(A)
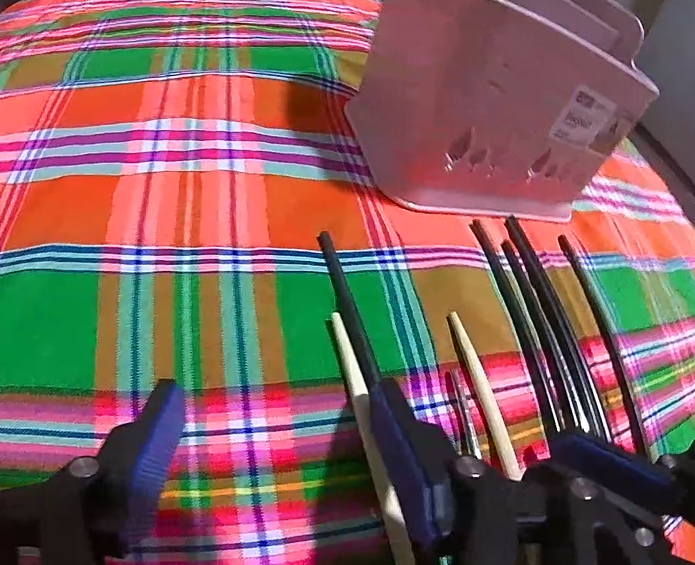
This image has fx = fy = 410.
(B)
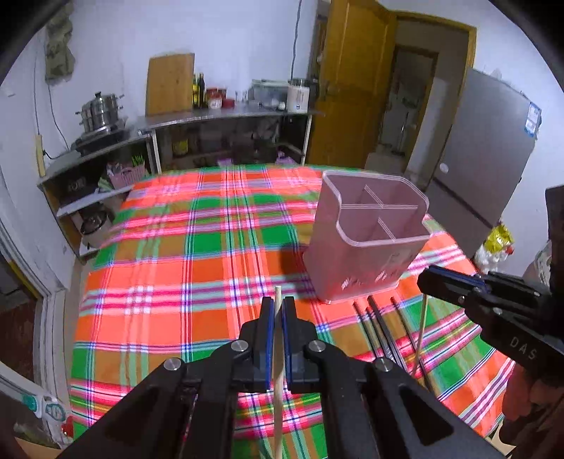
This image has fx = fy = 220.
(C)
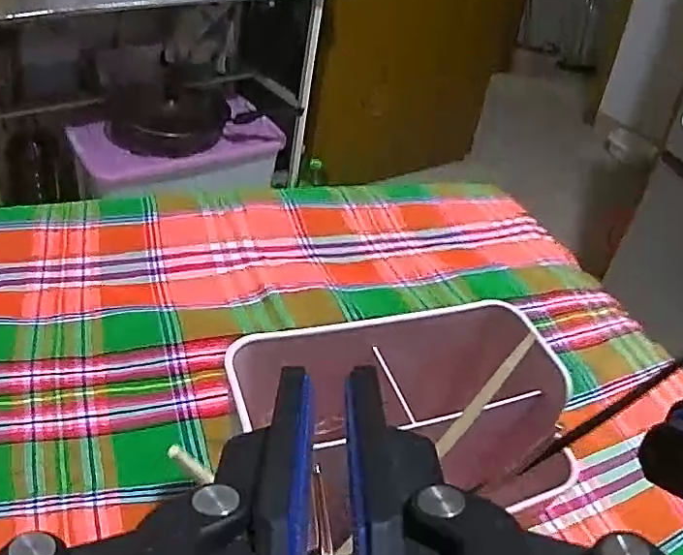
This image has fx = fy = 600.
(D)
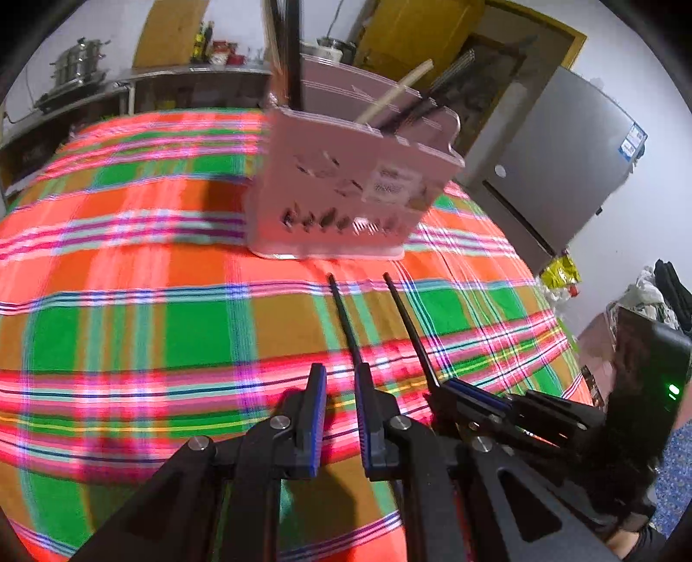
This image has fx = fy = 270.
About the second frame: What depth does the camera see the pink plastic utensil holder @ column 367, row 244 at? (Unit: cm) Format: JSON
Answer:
{"answer_cm": 21.0}
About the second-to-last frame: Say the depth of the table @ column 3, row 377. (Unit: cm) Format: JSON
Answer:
{"answer_cm": 35.2}
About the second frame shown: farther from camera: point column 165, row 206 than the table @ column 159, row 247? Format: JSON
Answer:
{"answer": true}
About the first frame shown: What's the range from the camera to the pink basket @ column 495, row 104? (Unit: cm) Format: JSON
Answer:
{"answer_cm": 15.8}
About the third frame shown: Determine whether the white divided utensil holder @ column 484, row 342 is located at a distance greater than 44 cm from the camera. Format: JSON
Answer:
{"answer": false}
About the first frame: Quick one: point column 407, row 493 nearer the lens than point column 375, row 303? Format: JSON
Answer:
{"answer": true}
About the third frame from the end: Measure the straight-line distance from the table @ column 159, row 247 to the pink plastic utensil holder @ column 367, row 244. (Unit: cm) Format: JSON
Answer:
{"answer_cm": 29.6}
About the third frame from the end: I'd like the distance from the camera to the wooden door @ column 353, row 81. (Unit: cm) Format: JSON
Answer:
{"answer_cm": 129.9}
